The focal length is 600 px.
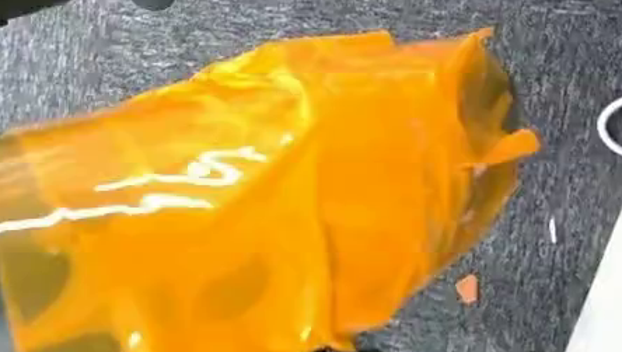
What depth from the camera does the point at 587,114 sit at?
1.986 feet

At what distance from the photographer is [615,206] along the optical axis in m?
0.608

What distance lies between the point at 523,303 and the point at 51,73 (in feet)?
2.217

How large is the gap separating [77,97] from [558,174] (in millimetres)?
616

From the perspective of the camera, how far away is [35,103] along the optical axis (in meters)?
0.842

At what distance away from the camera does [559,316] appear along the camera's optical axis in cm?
63.9

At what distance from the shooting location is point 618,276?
0.559m

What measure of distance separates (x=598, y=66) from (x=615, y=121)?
5.5 centimetres

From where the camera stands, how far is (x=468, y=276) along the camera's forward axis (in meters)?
0.665

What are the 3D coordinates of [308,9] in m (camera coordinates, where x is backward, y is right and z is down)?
(-0.694, -0.004, -0.196)

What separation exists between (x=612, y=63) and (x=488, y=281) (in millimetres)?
249

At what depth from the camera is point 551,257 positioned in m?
0.634

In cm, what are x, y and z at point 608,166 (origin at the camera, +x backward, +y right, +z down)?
(-60.5, 28.4, -1.1)

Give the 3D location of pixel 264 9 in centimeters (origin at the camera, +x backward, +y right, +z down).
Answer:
(-71.4, -5.8, -20.3)

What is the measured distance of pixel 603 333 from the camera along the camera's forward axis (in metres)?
0.551

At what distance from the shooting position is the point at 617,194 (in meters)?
0.606

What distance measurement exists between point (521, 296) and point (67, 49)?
2.154 feet

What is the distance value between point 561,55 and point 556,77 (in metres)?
0.022
